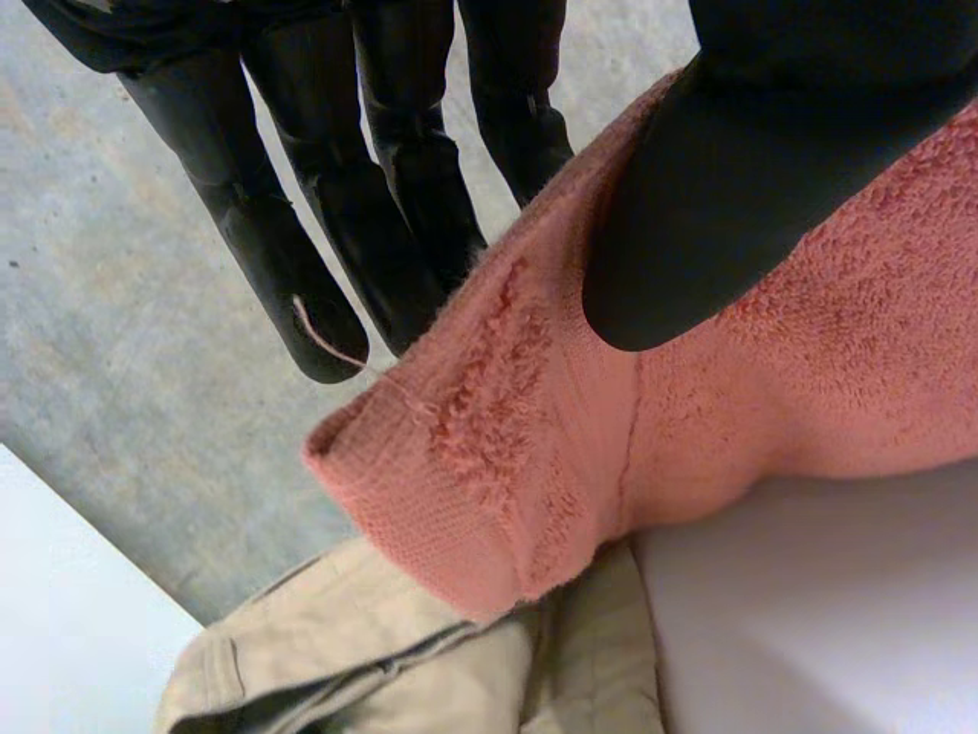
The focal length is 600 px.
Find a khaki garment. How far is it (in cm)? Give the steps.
Location: (344, 649)
Opposite edges: (199, 636), (651, 636)
Size in the image = 651 - 199 = 452 px
True size ~ 22.6 cm
Depth = focal length * true size / size in the image = 600 * 22.6 / 452 = 30.0 cm
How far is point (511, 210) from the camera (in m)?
0.66
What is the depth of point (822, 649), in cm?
21.7
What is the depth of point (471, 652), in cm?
28.8
